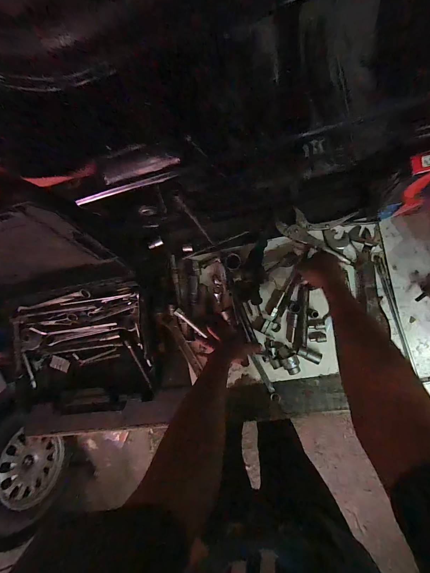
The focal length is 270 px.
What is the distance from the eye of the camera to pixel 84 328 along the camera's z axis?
28.79 inches

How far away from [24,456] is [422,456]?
167.4 centimetres

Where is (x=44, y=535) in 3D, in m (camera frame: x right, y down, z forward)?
(-0.882, 1.287, 1.341)

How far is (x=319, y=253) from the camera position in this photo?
2.081 feet

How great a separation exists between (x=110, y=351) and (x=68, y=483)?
4.574 ft

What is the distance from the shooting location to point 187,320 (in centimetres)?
66.5

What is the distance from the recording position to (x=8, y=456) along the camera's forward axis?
1.214 metres

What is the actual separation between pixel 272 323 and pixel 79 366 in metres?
0.544

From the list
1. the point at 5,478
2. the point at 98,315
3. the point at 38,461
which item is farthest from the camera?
the point at 38,461

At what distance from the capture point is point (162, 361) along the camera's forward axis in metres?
0.691

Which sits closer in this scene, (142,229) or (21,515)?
(142,229)

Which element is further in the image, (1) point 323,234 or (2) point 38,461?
(2) point 38,461

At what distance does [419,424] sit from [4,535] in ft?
5.765

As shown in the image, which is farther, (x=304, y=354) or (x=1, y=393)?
(x=1, y=393)

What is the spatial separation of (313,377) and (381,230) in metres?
0.388

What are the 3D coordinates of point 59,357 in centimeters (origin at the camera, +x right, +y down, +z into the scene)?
(-43.6, 20.0, 74.4)

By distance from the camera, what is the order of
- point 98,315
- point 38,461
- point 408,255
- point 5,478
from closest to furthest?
1. point 408,255
2. point 98,315
3. point 5,478
4. point 38,461

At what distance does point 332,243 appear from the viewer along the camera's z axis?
25.70 inches

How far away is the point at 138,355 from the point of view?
2.293ft

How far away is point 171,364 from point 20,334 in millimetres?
443

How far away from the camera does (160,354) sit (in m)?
0.689

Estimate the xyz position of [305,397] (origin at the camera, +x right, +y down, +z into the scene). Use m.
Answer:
(0.226, 0.279, 0.653)

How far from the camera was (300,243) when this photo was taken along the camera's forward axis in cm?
64.3
